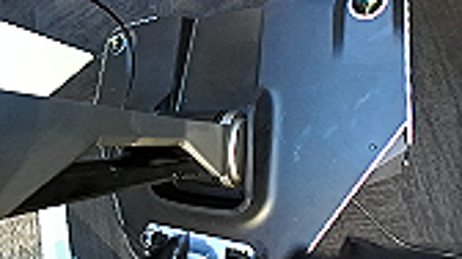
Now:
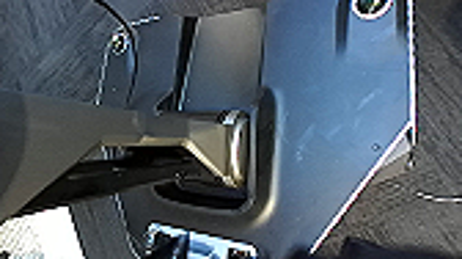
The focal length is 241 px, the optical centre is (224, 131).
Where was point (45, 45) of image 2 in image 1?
out of view
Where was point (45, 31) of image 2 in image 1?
out of view
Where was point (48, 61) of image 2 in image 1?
out of view
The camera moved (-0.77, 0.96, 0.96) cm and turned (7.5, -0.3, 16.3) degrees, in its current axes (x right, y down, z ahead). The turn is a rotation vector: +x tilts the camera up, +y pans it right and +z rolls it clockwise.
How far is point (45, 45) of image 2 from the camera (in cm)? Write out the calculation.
In image 1: out of view, so can't triangulate
Estimated depth ~ 120.3 cm
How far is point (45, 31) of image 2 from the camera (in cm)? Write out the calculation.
In image 1: out of view, so can't triangulate
Estimated depth ~ 120.4 cm
